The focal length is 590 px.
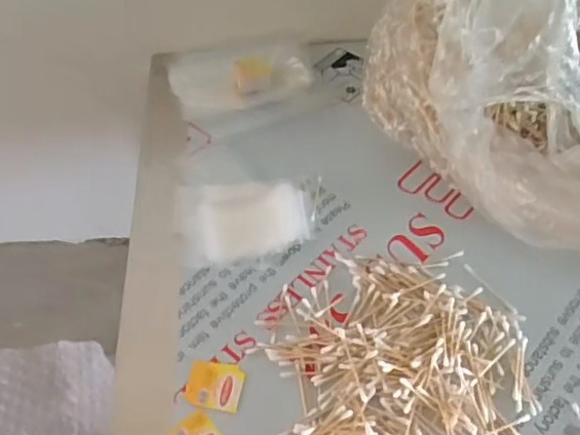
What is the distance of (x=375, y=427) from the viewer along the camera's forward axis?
52.0 cm

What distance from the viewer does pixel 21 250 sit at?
46.52 inches

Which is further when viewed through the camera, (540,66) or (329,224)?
(329,224)

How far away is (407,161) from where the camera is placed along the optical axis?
732mm

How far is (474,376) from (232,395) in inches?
8.88

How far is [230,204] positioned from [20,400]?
0.61 metres

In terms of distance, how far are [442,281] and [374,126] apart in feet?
0.80

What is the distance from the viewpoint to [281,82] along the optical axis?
80.7 centimetres

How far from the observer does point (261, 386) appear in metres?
0.56

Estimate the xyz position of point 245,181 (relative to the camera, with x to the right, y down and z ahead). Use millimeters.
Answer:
(-53, -44, 705)

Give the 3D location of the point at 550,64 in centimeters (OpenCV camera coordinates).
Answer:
(21.4, -12.6, 49.0)

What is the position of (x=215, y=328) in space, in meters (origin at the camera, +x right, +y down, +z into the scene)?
(-0.076, 0.113, 0.595)

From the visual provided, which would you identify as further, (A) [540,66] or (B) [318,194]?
(B) [318,194]

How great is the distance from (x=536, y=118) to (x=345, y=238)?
244 millimetres

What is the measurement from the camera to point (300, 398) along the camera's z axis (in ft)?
1.80

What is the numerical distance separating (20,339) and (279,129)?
0.68 m

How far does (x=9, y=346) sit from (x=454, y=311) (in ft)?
2.81

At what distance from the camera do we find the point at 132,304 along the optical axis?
2.011 ft

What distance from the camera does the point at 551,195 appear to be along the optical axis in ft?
1.88

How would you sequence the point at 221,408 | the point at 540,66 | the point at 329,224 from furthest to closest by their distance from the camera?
the point at 329,224 > the point at 221,408 > the point at 540,66

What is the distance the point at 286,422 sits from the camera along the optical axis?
53.3 centimetres

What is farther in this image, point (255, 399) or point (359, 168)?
point (359, 168)

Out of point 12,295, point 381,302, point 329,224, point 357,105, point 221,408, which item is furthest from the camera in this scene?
point 12,295
